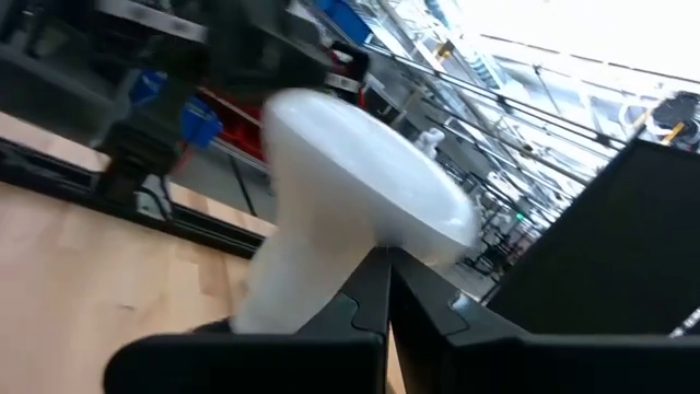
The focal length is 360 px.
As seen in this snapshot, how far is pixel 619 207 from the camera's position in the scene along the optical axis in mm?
1085

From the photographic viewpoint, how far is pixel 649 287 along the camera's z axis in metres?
0.94

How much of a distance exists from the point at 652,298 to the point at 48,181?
50.98 inches

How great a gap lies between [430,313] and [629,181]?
1339 millimetres

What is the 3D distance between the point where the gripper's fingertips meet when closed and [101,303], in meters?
0.38

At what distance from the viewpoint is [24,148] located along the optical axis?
17.37 inches

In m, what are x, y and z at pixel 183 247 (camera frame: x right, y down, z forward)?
(-0.246, 0.072, 0.518)

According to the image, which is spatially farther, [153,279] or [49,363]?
[153,279]

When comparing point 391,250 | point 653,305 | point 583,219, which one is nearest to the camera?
point 391,250

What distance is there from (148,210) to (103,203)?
5.5cm

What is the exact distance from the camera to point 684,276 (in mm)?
902

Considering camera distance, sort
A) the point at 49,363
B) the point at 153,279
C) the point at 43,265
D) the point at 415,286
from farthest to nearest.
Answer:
the point at 153,279 → the point at 43,265 → the point at 49,363 → the point at 415,286

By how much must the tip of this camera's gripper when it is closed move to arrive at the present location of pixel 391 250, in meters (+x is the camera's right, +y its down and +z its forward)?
(0.001, -0.004, -0.005)

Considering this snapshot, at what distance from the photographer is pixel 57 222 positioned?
402 millimetres

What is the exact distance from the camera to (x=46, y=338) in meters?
0.30

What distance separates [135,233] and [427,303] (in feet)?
1.66

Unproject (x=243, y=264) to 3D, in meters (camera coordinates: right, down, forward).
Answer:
(-0.179, 0.108, 0.587)

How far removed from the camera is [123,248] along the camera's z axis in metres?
0.44

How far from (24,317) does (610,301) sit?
4.072ft

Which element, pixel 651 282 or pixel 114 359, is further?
pixel 651 282

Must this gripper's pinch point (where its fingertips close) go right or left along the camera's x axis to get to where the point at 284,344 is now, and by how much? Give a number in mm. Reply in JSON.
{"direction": "left", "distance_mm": 17}

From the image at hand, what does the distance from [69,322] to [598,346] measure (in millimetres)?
419

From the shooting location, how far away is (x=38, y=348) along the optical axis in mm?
294

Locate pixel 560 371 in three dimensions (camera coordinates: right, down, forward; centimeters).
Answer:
(2.2, 1.8, 3.7)

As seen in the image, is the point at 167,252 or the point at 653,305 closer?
the point at 167,252

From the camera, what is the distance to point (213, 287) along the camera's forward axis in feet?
1.62

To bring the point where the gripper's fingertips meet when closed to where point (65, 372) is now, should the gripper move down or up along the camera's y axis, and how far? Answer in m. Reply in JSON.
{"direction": "down", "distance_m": 0.125}
